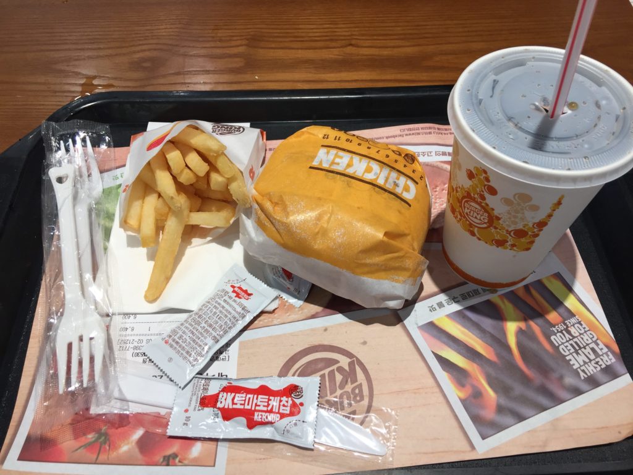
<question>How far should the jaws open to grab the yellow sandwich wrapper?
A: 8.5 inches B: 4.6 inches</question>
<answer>B</answer>
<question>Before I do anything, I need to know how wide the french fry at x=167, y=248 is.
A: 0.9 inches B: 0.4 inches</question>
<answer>B</answer>
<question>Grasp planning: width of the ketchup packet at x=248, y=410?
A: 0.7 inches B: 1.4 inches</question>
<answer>B</answer>
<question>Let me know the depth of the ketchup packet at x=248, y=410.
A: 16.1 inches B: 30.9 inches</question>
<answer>A</answer>
